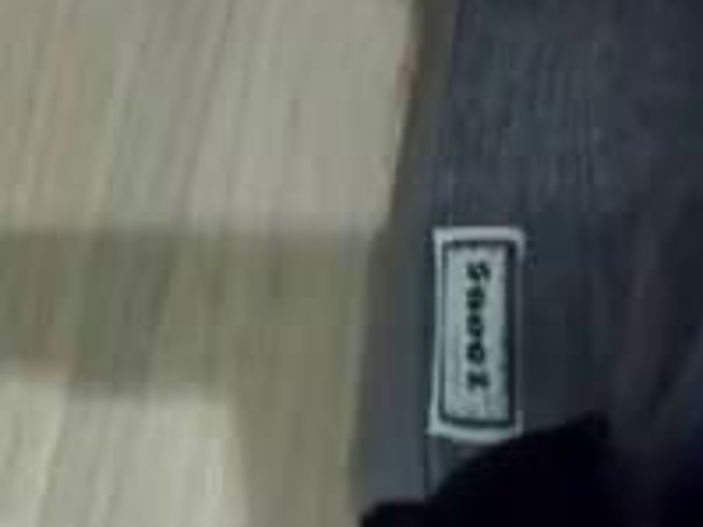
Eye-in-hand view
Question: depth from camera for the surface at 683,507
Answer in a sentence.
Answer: Relative to the camera, the surface at 683,507 sits at a depth of 170 mm.

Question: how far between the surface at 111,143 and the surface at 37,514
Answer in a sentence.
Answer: The segment joining the surface at 111,143 and the surface at 37,514 has a length of 76 mm.

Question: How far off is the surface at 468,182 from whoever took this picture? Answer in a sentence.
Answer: By my estimate, the surface at 468,182 is 216 mm from the camera.

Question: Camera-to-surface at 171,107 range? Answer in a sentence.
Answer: From the viewpoint of this photo, the surface at 171,107 is 264 mm away.

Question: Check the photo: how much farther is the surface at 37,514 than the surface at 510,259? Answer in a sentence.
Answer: Along the optical axis, the surface at 37,514 is offset behind the surface at 510,259 by 44 mm.

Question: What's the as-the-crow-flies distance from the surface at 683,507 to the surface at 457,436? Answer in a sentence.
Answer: The real-world distance between the surface at 683,507 and the surface at 457,436 is approximately 44 mm.

